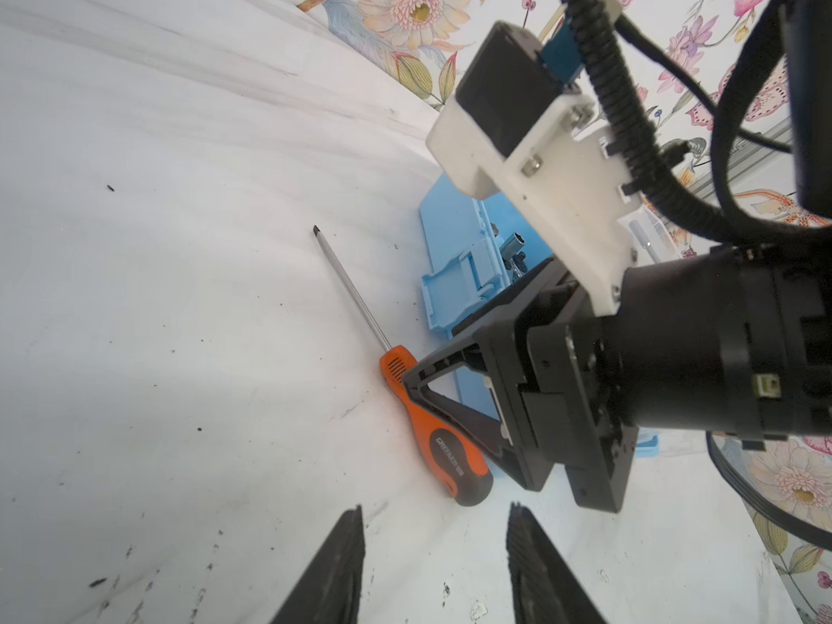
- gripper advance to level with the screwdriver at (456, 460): 9.7 centimeters
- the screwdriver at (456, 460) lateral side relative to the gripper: right
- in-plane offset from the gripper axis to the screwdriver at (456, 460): 1.2 centimeters right; 7.8 centimeters down
